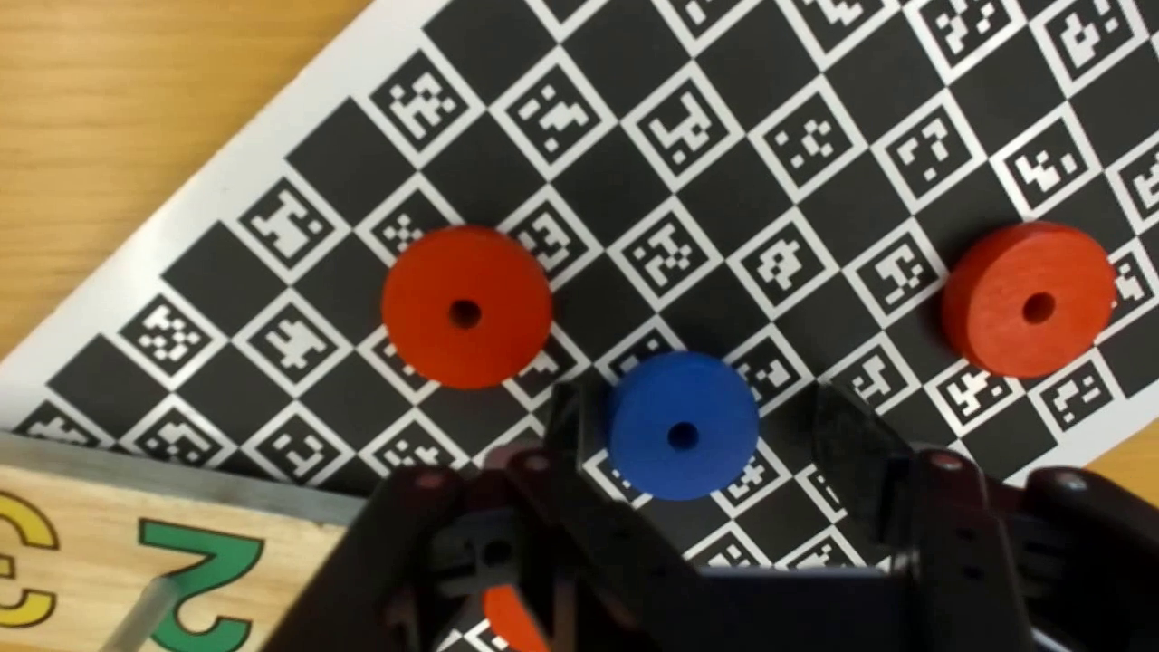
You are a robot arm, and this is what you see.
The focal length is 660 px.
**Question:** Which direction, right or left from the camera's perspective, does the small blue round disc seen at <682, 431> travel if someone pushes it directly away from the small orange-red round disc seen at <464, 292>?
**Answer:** right

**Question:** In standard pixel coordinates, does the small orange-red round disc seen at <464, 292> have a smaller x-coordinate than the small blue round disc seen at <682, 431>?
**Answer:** yes

